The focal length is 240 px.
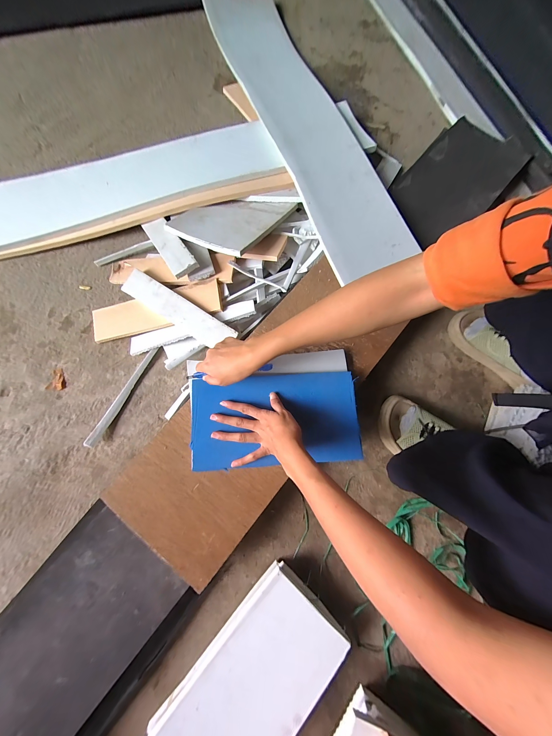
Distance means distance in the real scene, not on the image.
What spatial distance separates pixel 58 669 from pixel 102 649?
61 millimetres

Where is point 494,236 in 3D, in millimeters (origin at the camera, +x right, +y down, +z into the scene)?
(168, -102, 183)

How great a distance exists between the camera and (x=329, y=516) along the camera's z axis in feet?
0.79

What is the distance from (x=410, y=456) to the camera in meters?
0.40

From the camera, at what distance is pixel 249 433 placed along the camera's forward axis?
0.39 m

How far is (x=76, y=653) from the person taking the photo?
35.0 centimetres

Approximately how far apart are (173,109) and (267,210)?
485 millimetres

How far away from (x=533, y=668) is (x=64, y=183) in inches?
39.35

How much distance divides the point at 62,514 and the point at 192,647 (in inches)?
12.81

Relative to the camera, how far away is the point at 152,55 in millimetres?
744

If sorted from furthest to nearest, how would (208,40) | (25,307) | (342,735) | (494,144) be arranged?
(208,40), (494,144), (25,307), (342,735)

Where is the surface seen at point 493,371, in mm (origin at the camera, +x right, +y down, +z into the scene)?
(489, 9, 534)

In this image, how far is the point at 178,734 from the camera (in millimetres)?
338

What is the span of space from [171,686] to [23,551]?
1.107 feet

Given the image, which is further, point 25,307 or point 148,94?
point 148,94

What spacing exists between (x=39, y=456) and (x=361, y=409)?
0.65m

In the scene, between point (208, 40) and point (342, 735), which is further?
point (208, 40)

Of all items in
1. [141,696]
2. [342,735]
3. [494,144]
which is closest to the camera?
[342,735]

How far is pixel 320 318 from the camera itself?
287 millimetres

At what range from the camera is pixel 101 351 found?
520mm

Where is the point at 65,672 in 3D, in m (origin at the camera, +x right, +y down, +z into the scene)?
(-0.305, 0.440, 0.344)

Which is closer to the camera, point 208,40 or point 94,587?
point 94,587

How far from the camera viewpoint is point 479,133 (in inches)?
25.89
